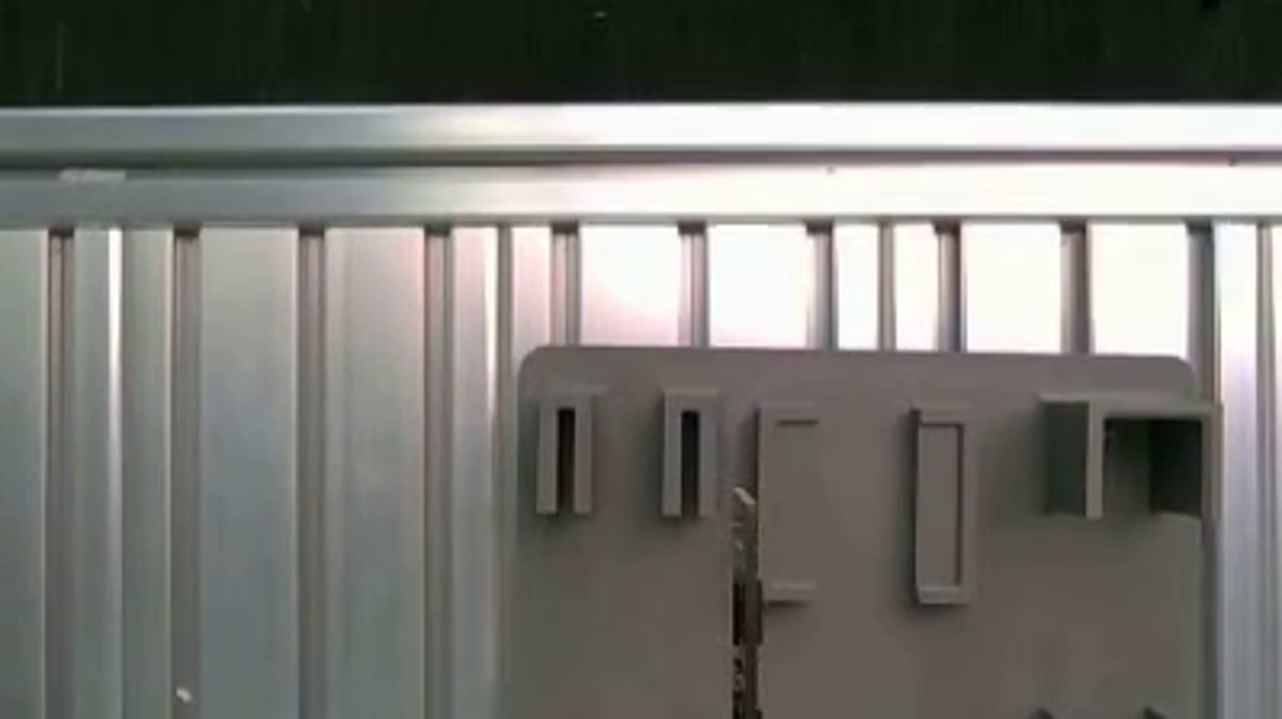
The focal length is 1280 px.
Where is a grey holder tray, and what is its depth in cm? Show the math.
Location: (981, 524)
Edges: (505, 690), (1202, 701)
Size in the image = √((1202 - 505)² + (701 - 690)²) = 697 px
Actual size ≈ 21.3 cm
Depth = focal length × actual size / size in the image = 1280 × 21.3 / 697 = 39.1 cm
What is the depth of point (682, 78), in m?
1.206
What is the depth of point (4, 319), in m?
0.395
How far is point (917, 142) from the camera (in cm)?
39.6
